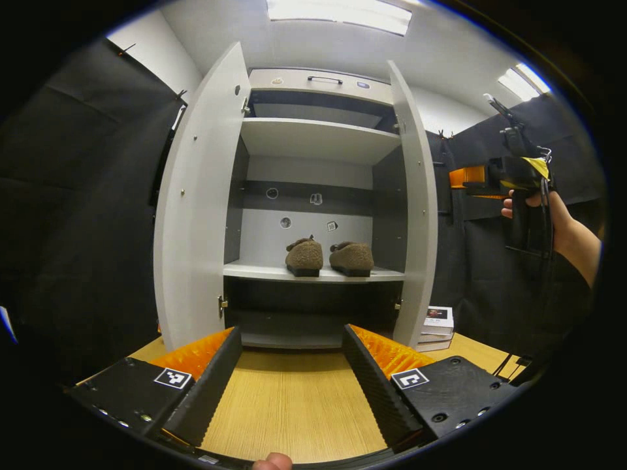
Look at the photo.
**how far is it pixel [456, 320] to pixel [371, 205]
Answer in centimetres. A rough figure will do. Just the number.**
111

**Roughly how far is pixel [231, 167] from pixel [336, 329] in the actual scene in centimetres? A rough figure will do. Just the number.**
56

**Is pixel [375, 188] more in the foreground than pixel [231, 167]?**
nope

